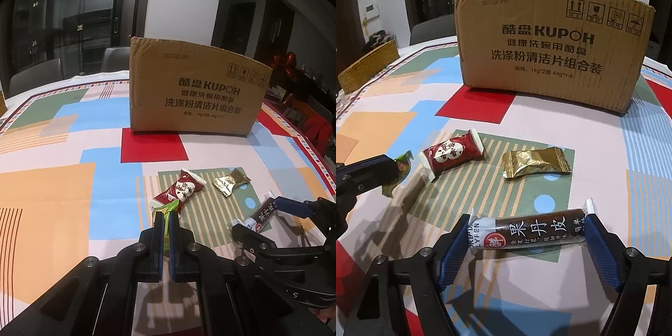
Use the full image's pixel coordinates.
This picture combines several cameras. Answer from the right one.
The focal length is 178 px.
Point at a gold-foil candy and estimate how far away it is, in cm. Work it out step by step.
Position in the image: (536, 163)
Edges: (503, 166), (566, 160)
Size in the image = sqrt((566 - 503)^2 + (166 - 160)^2) = 63 px
Real size: about 5.7 cm
Depth = focal length * real size / size in the image = 178 * 5.7 / 63 = 16.1 cm
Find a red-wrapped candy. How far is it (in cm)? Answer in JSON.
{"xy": [452, 152], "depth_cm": 14.5}
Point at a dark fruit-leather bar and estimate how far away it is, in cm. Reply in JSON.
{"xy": [532, 232], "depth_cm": 10.4}
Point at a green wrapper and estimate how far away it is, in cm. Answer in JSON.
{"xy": [404, 160], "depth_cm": 11.4}
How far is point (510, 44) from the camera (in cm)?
16.9
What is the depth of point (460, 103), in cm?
21.8
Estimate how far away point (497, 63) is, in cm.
19.3
